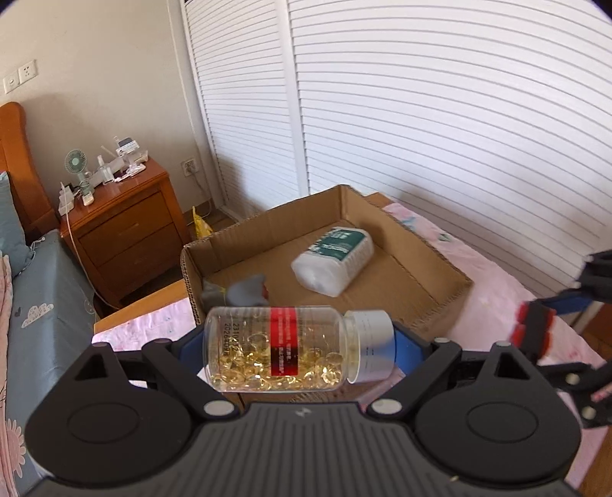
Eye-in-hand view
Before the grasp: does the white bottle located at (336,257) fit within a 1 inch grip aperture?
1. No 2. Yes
1.
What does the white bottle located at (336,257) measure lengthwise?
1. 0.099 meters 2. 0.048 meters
1.
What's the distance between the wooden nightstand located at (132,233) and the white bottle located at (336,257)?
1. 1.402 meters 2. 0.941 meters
2.
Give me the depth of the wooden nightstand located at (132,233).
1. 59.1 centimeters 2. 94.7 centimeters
2.
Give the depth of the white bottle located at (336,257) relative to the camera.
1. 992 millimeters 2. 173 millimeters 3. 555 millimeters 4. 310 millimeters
4.
